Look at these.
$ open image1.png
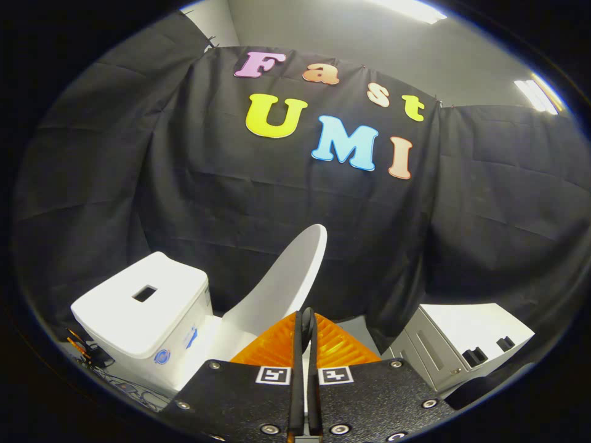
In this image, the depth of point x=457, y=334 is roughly 0.31 m.
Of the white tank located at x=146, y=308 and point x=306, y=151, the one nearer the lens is the white tank located at x=146, y=308.
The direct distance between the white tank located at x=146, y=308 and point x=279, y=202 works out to 0.83 m.
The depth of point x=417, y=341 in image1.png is 0.45 m.
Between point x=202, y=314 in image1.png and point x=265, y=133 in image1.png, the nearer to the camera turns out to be point x=202, y=314 in image1.png.
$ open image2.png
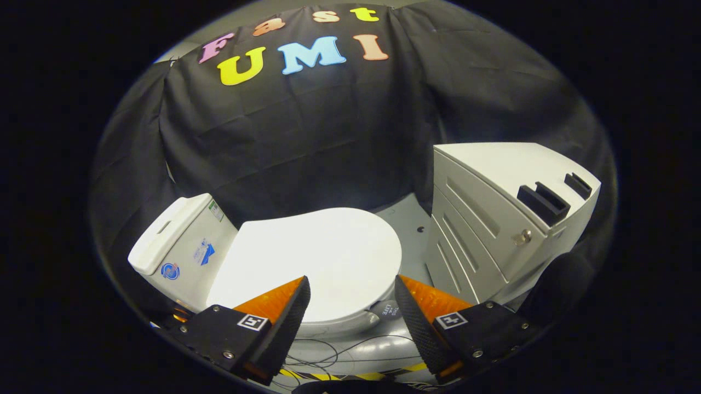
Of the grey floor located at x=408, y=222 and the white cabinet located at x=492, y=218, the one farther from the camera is the grey floor.
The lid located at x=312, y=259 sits 0.34 m from the camera.
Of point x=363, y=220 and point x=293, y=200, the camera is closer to point x=363, y=220.
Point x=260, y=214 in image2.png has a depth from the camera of 1.05 m.
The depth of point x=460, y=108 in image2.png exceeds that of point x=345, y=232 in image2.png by 0.28 m.
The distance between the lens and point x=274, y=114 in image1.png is 0.99 m.
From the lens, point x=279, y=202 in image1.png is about 1.02 m away.
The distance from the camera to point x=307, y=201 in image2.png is 1.09 m.
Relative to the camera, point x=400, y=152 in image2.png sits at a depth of 1.10 m.
